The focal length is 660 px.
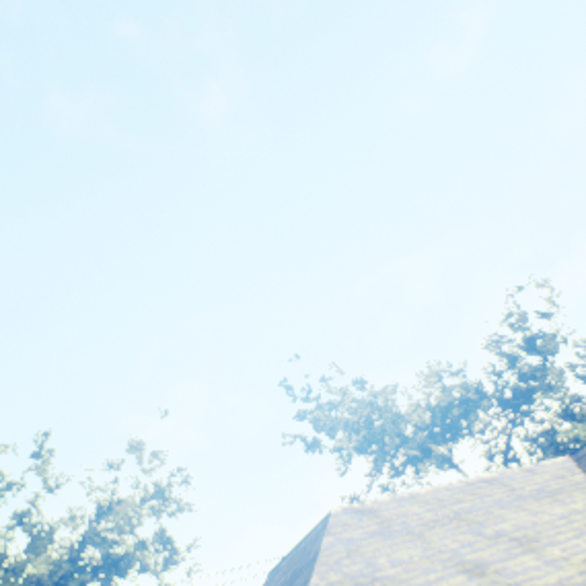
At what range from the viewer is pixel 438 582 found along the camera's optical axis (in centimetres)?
1382

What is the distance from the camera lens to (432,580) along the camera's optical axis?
45.7 feet

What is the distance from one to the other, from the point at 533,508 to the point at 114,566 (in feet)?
58.4

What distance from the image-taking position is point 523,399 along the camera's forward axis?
128 ft

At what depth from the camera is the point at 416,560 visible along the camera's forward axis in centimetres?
1501

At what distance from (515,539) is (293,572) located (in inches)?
232

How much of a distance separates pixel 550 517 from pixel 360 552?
18.6 feet

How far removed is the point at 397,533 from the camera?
16660mm

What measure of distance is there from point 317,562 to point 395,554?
1.92 metres

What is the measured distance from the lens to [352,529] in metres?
17.0

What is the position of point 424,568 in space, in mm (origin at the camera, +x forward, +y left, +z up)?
(14550, -3016, -6406)

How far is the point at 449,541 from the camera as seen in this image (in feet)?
52.6

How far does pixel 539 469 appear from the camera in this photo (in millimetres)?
21830

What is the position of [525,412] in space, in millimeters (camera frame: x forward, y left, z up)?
(37600, -13461, -7205)

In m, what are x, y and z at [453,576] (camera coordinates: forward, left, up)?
(14.09, -3.56, -6.39)

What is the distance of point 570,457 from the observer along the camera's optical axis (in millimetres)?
23079
